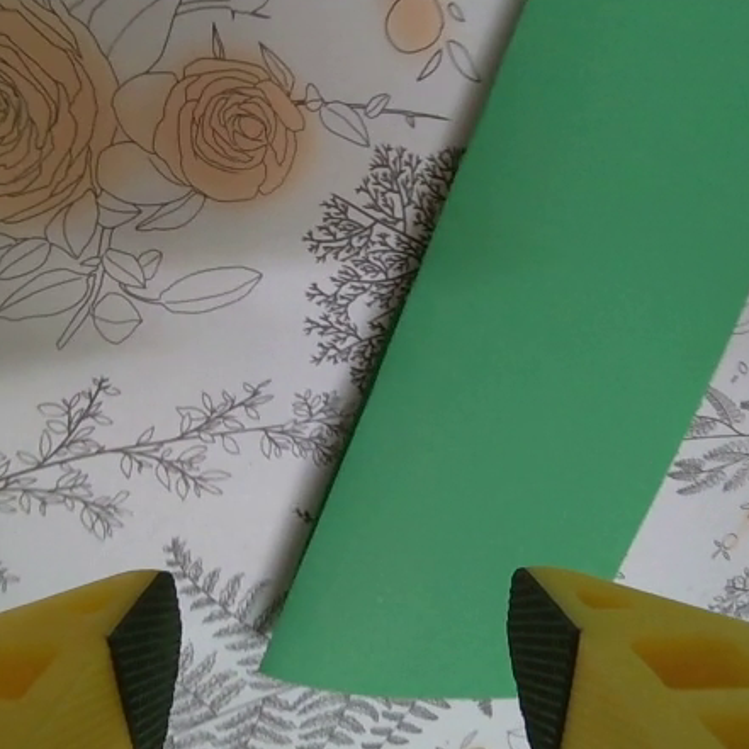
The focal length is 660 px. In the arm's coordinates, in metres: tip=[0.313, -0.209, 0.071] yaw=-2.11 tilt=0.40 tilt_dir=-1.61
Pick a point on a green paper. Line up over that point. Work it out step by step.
Green paper: at (668, 84)
Spot straight below the gripper: (251, 451)
Gap right in the picture ~ 0.102 m
Gap up in the picture ~ 0.077 m
Picture right, in the arm's axes = (cos(yaw), sin(yaw)) = (cos(-2.11), sin(-2.11)) = (-0.513, -0.858)
Picture up, in the arm's axes = (-sin(yaw), cos(yaw)) = (0.858, -0.513)
Move = gap right * picture right + gap up * picture up = 0.102 * (-0.513, -0.858) + 0.077 * (0.858, -0.513) = (0.014, -0.127) m
New position = tip + move = (0.313, -0.209) + (0.014, -0.127) = (0.327, -0.336) m
Distance to move = sqrt(0.014**2 + (-0.127)**2) = 0.128 m
Lined up already (within 0.02 m)? 0.128 >= 0.02, so no
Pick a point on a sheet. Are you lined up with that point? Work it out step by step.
Sheet: at (230, 542)
Spot straight below the gripper: (251, 451)
Gap right in the picture ~ -0.006 m
Gap up in the picture ~ -0.022 m
Picture right, in the arm's axes = (cos(yaw), sin(yaw)) = (cos(-2.11), sin(-2.11)) = (-0.513, -0.858)
Picture up, in the arm's axes = (-sin(yaw), cos(yaw)) = (0.858, -0.513)
Move = gap right * picture right + gap up * picture up = -0.006 * (-0.513, -0.858) + (-0.022) * (0.858, -0.513) = (-0.016, 0.016) m
New position = tip + move = (0.313, -0.209) + (-0.016, 0.016) = (0.297, -0.193) m
Distance to move = sqrt((-0.016)**2 + 0.016**2) = 0.023 m
Lined up (within 0.02 m)? 0.023 >= 0.02, so no
